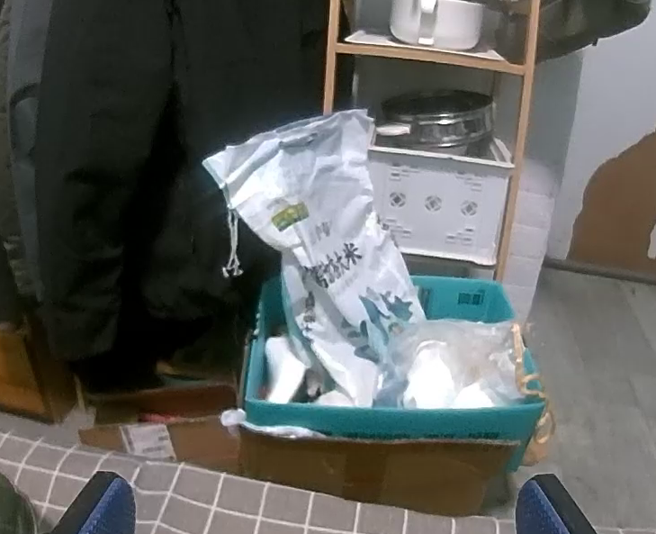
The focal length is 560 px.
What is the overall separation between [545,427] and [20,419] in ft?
3.22

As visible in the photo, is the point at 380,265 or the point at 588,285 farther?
the point at 588,285

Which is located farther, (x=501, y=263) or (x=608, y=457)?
(x=608, y=457)

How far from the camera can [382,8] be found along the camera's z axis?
995 millimetres

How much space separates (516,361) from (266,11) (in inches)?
22.84

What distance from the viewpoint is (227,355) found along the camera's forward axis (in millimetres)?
1023

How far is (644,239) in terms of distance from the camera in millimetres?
1622

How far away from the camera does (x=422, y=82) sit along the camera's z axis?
1.02 meters

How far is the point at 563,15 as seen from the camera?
0.76 m

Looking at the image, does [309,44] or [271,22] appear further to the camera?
[309,44]

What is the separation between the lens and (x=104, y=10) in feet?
1.88

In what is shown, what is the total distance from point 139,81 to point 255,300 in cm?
33.4

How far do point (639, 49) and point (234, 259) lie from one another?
1.40m

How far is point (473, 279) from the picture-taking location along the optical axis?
0.82 meters

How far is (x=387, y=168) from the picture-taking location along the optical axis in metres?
0.80

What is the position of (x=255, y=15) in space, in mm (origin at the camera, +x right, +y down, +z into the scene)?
(-101, -356, 724)

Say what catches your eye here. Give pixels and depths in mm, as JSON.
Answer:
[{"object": "wooden shelf", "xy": [433, 52], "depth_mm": 762}]

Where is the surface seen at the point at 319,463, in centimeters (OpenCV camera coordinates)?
(-1.1, 23.3, 63.3)
